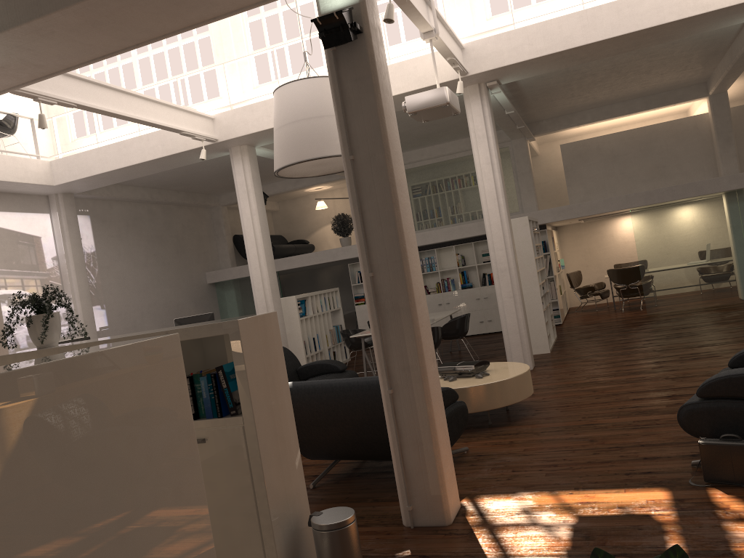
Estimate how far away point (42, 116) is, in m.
8.239
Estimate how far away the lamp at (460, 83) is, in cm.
1000.0
